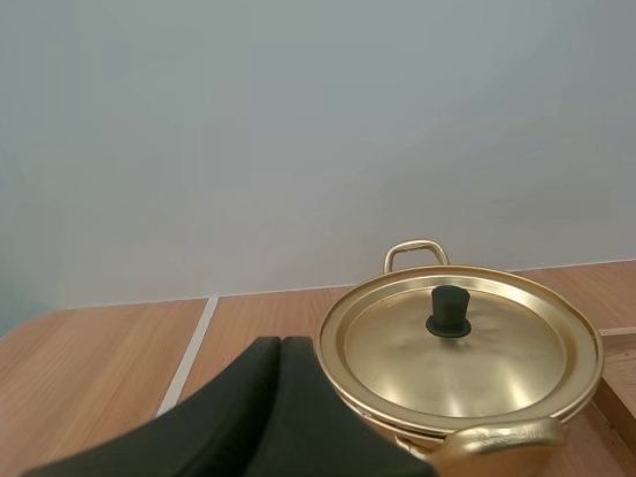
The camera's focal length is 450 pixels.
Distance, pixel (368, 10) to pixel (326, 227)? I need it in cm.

Roughly 20.6 centimeters.

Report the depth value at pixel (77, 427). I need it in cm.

34.1 centimeters, roughly.

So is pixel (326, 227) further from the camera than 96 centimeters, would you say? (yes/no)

No

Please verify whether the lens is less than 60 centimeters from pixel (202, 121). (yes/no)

Yes

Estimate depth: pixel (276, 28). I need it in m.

Roughly 0.387 meters from the viewpoint.

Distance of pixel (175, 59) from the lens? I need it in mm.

The depth is 400 millimeters.

